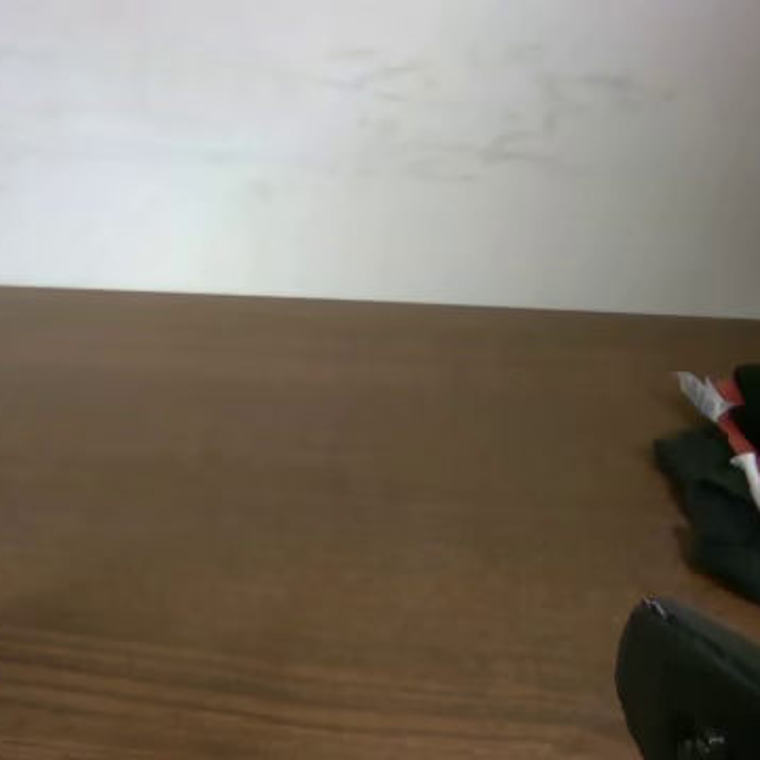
How far off are the gripper fingertips from the black garment seen at (735, 549)?
1) 66.2 centimetres
2) 32.9 centimetres
2) 32.9 centimetres
